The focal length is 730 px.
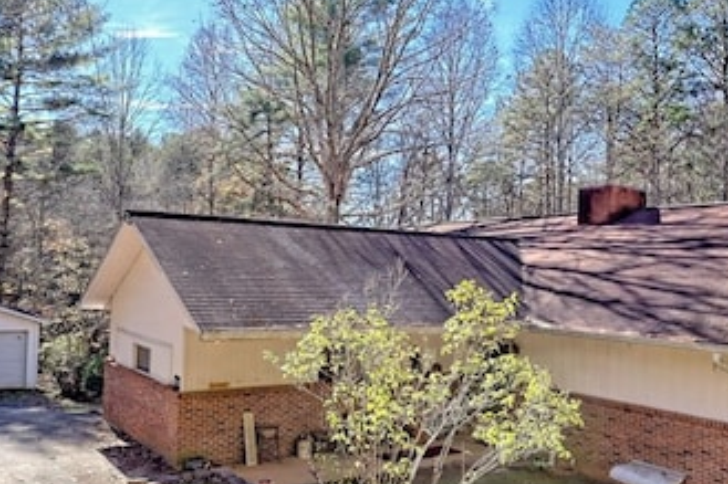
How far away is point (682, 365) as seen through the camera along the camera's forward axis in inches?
447

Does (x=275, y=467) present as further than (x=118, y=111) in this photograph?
No

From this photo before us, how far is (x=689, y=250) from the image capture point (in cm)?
1388

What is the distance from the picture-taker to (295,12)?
22.3 meters

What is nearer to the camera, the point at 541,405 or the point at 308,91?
the point at 541,405

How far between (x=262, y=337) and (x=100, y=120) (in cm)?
1970

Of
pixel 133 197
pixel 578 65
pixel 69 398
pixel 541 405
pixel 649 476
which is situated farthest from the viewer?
pixel 133 197

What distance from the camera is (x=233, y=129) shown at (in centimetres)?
2615

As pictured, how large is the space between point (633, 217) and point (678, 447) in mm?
7397

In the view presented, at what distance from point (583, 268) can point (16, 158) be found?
20.2m

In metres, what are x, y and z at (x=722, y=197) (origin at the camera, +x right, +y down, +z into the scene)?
(13.29, -1.65, 26.26)

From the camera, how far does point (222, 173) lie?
2991 cm

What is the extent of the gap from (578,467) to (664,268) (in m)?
3.99

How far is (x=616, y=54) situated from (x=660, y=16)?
2.48 metres

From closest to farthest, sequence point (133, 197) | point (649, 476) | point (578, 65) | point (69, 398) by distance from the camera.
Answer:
point (649, 476) → point (69, 398) → point (578, 65) → point (133, 197)

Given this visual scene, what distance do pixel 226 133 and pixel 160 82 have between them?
5.08m

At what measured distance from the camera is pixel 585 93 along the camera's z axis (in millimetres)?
27934

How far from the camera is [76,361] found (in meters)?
21.2

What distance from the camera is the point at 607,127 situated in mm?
28584

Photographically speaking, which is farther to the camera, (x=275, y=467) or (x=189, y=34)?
(x=189, y=34)

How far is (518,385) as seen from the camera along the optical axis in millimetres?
9885

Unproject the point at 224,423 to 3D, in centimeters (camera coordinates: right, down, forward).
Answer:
(-235, 307, 1279)

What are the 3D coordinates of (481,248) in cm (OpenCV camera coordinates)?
(279, 14, 1711)
